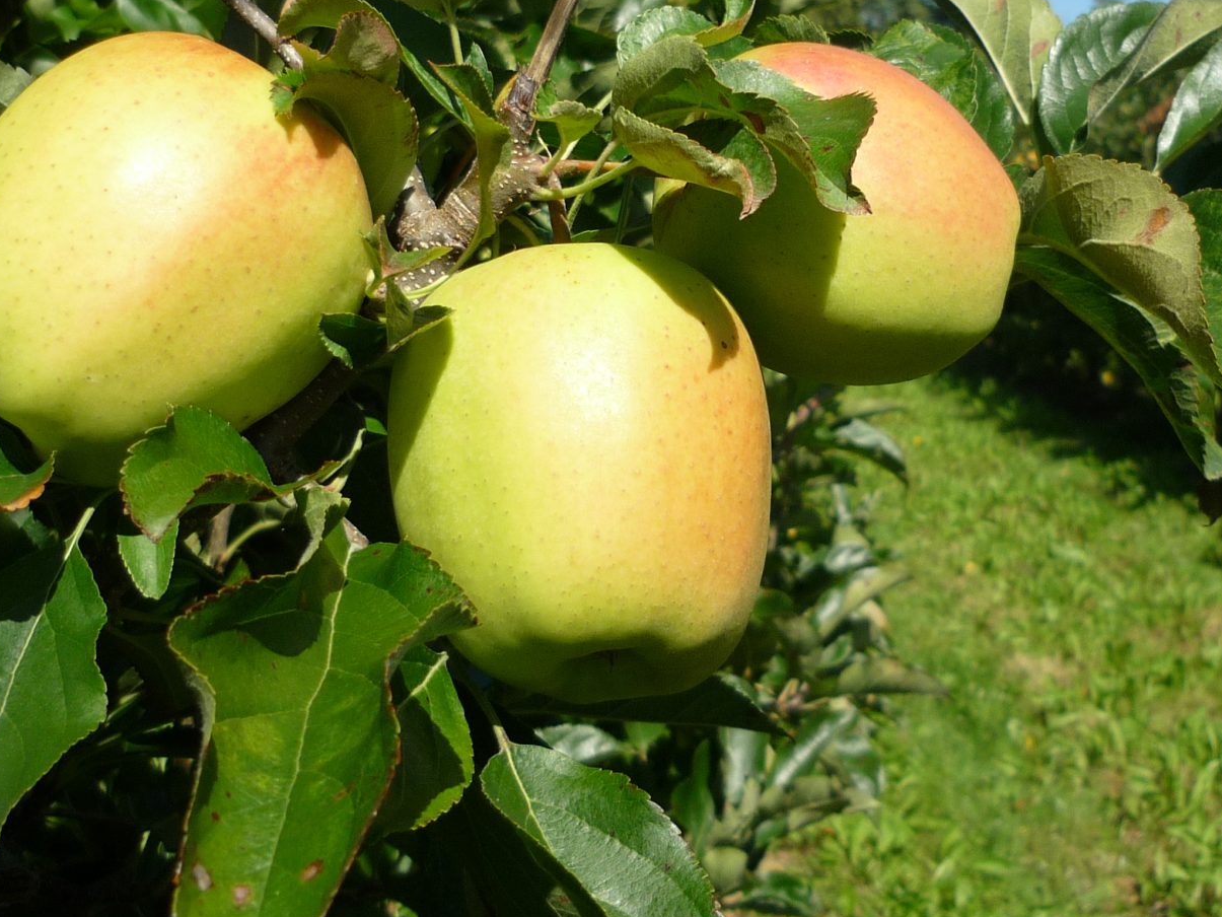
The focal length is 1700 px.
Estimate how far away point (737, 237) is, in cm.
35.5
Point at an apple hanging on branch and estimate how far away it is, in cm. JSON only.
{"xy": [147, 247], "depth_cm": 30.2}
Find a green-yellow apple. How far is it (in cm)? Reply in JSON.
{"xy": [585, 467], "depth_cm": 31.0}
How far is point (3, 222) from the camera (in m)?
0.306
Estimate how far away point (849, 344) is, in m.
0.363
